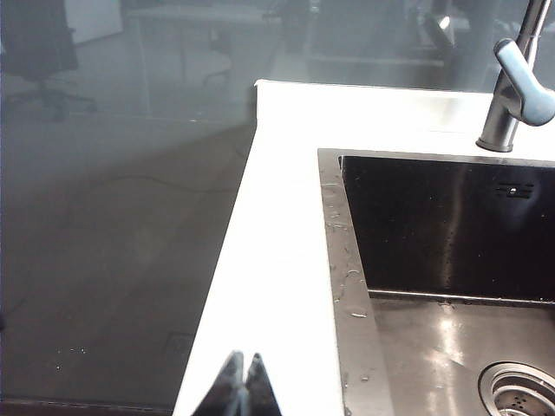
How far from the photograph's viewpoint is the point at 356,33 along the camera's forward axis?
0.56 m

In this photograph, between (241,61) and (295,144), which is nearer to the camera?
(295,144)

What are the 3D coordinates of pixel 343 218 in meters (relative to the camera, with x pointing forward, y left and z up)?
(0.342, -0.051, -0.008)

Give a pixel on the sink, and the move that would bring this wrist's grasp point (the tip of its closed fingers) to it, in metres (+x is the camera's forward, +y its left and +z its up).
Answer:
[451,261], offset (0.450, -0.239, -0.034)

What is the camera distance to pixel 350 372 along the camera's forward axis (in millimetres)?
200

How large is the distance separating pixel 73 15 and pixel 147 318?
55.7 centimetres

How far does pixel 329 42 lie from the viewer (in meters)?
0.56

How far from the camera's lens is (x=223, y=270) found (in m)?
0.27

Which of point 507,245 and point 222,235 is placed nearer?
point 507,245

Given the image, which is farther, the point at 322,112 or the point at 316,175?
the point at 322,112

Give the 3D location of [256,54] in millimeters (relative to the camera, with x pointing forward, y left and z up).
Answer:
(568, 41, 223)

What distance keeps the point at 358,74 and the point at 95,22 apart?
1.237ft

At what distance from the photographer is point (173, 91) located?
1.939 feet

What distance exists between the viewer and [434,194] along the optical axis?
0.49 meters

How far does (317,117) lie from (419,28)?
18.3 cm

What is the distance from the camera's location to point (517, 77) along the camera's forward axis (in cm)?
43.6

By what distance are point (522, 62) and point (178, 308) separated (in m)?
0.69

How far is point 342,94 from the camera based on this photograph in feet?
1.87
